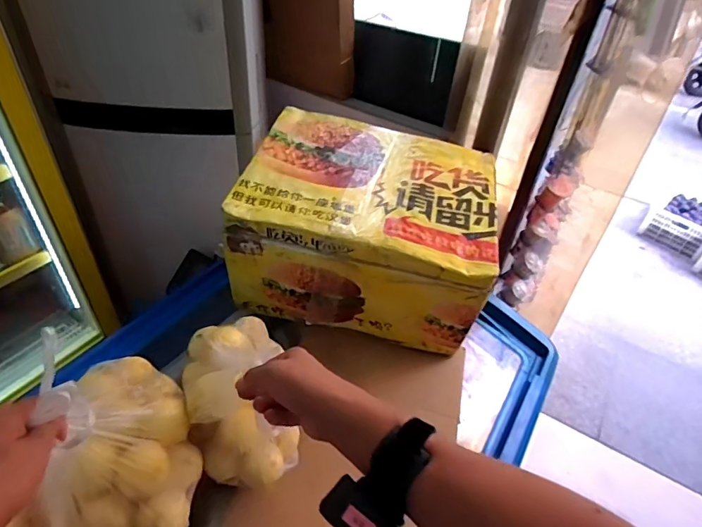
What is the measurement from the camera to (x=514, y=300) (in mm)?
1271

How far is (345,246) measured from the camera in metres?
0.672

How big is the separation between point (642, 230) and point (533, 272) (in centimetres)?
154.8

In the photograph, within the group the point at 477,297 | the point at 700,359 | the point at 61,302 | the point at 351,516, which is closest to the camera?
the point at 351,516

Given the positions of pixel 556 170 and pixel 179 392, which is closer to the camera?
pixel 179 392

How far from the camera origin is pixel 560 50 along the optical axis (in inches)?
36.23

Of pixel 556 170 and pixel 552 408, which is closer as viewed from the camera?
pixel 556 170

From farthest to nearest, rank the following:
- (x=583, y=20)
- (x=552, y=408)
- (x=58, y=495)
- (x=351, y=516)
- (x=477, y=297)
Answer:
(x=552, y=408) > (x=583, y=20) > (x=477, y=297) > (x=58, y=495) > (x=351, y=516)

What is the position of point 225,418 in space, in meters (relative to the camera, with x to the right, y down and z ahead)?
(-0.150, 0.186, 0.533)

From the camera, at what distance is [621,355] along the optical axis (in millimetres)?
1765

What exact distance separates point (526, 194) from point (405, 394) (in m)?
0.589

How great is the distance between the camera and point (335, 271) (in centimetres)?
70.4

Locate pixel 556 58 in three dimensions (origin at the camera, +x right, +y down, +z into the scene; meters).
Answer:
(0.431, -0.431, 0.936)

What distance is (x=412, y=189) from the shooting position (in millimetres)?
758

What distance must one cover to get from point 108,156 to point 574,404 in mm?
1651

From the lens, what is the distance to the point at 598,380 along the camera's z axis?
5.444 feet

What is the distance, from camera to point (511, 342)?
907 mm

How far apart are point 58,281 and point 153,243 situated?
25.0cm

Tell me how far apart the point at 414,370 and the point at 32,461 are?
659 millimetres

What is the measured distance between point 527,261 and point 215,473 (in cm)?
94.0

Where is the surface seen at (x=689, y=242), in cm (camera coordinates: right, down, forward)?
(166.3, -10.2, 219.0)

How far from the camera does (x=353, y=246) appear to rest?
671mm

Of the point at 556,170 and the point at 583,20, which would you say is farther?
the point at 556,170
